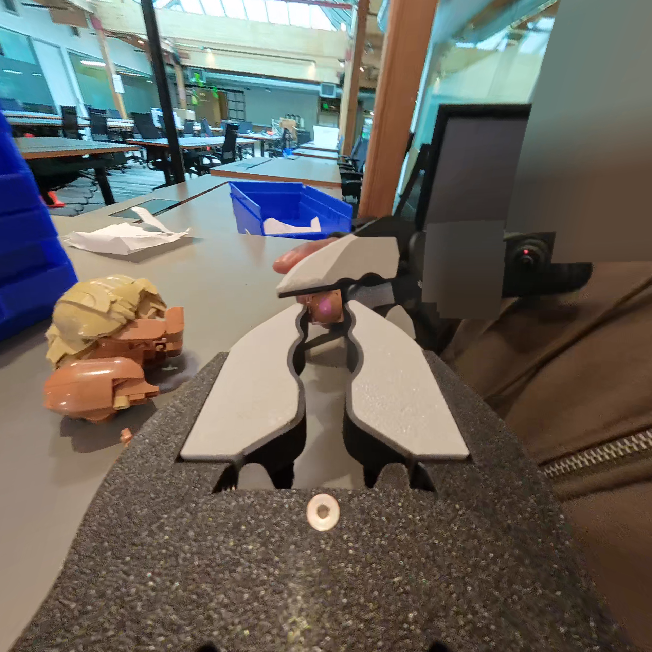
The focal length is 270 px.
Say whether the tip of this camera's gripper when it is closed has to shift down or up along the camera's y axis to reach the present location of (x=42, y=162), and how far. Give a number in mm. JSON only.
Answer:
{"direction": "up", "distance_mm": 1065}

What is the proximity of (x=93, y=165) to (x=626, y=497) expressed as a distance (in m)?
3.123

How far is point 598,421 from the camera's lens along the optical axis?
0.412ft

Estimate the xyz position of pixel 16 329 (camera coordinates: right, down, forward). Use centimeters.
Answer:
(-28.2, 0.3, 24.9)

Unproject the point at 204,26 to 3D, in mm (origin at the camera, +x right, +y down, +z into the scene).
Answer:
(-2140, -5292, 4836)

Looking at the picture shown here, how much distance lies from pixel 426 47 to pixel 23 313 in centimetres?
166.6

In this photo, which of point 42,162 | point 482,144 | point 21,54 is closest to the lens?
point 482,144

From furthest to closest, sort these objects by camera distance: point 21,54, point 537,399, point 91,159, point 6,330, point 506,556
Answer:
point 21,54
point 91,159
point 6,330
point 537,399
point 506,556

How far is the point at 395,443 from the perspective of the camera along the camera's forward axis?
2.57 inches

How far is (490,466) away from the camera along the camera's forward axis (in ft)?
0.199

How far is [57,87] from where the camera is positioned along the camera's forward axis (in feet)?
16.165

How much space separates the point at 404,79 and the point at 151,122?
13.597 feet

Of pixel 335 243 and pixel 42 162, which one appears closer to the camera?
pixel 335 243

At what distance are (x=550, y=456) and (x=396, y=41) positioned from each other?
1653mm

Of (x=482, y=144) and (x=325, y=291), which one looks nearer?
(x=325, y=291)

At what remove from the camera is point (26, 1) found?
14.842 feet

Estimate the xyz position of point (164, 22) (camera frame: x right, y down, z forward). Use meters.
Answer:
(-2.922, -5.486, 4.940)

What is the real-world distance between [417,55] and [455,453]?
169.5cm

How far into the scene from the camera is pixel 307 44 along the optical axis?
4.935 meters

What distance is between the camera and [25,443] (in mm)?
173

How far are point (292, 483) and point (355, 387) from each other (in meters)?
0.121

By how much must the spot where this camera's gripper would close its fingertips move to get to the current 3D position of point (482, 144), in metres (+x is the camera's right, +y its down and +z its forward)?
(0.350, -0.396, 0.467)

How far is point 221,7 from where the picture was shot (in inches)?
184.10

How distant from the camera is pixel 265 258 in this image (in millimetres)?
446

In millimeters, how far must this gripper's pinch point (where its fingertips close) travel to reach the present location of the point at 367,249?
44

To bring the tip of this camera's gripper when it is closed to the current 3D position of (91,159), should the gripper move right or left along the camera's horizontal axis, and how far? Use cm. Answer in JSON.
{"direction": "left", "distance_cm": 186.3}

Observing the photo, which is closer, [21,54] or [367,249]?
[367,249]
